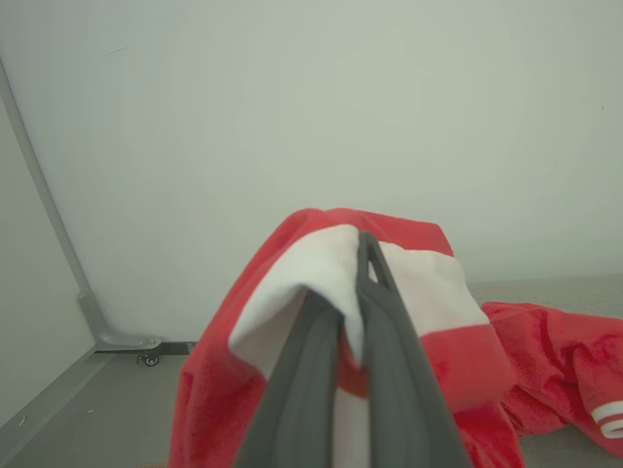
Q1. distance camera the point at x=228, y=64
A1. About 0.740m from the camera.

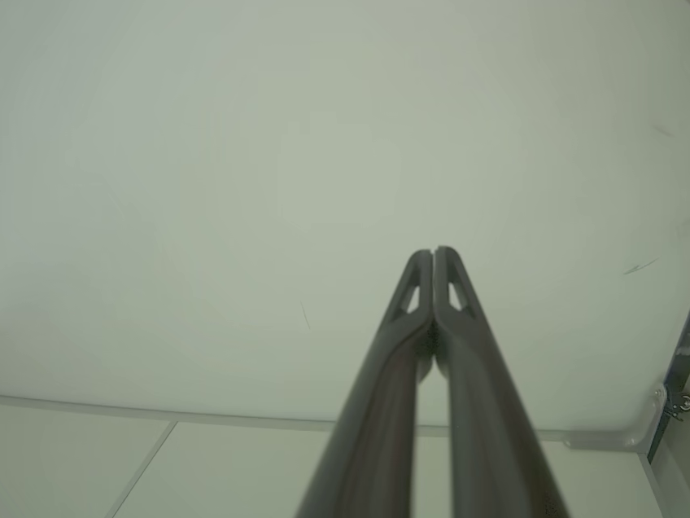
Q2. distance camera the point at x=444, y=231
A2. About 0.774m from the camera.

